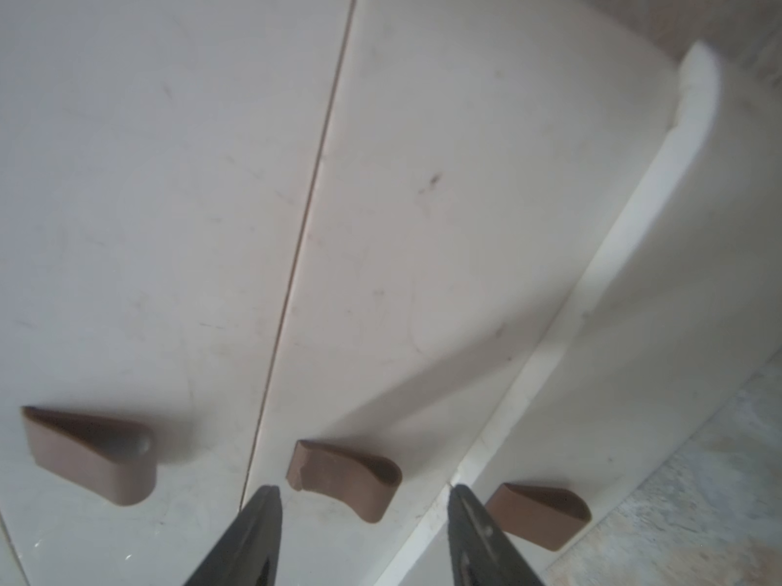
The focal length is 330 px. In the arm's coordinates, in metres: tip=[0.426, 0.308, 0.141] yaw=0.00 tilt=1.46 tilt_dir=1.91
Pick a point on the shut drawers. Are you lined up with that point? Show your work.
Shut drawers: at (108, 253)
Going straight down, the gripper lands at: (665, 530)
Offset right in the picture ≈ 0.038 m (measured in the arm's xy plane; from this camera angle, the point appears left of the landing spot)
Offset up in the picture ≈ 0.029 m
Picture right, in the arm's axes = (cos(yaw), sin(yaw)) = (cos(0.00), sin(0.00)) = (1.000, 0.000)
Picture up, in the arm's axes = (-sin(yaw), cos(yaw)) = (0.000, 1.000)
Move = offset right × picture right + offset up × picture up = 0.038 × (1.000, 0.000) + 0.029 × (0.000, 1.000) = (0.038, 0.029) m
New position = tip + move = (0.426, 0.308) + (0.038, 0.029) = (0.464, 0.337) m
Length of the move = √(0.038² + 0.029²) = 0.048 m
Lined up (within 0.02 m)? 0.048 ≥ 0.02, so no
